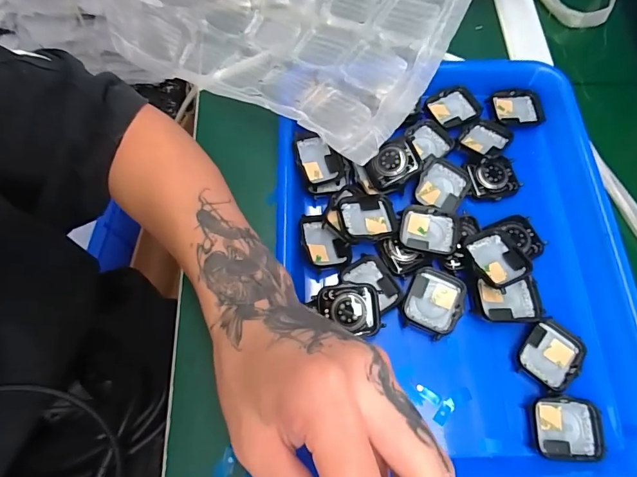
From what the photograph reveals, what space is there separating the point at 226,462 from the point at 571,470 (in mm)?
219

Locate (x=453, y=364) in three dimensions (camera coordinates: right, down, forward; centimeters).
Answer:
(9.6, 9.0, 28.6)

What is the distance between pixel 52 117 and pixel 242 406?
0.228 m

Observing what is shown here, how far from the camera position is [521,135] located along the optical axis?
35.0 centimetres

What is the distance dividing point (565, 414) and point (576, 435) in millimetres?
13

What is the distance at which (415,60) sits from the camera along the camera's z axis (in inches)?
12.39

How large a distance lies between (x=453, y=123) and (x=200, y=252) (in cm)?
24.9

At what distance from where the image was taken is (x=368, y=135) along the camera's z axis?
298 mm

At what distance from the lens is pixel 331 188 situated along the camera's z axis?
1.079 ft

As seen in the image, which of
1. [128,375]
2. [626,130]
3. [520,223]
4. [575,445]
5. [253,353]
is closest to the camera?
[253,353]

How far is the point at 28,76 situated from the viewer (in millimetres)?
260

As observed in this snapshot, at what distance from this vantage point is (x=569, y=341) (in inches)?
11.22

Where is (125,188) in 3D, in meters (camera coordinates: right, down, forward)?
(-0.136, -0.036, 0.284)

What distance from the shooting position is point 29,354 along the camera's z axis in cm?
31.5

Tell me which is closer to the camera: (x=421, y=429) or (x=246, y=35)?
(x=421, y=429)

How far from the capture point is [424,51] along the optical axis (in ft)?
1.029

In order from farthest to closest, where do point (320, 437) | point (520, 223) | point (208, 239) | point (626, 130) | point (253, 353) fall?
point (626, 130)
point (520, 223)
point (208, 239)
point (253, 353)
point (320, 437)

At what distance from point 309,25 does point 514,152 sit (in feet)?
0.699

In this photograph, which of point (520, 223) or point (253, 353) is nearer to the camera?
point (253, 353)

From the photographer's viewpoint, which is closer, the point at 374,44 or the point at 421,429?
the point at 421,429

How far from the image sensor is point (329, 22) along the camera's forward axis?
36.1cm

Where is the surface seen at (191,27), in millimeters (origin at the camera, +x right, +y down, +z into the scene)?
(-126, -208, 398)

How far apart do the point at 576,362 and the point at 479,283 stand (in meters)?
0.081
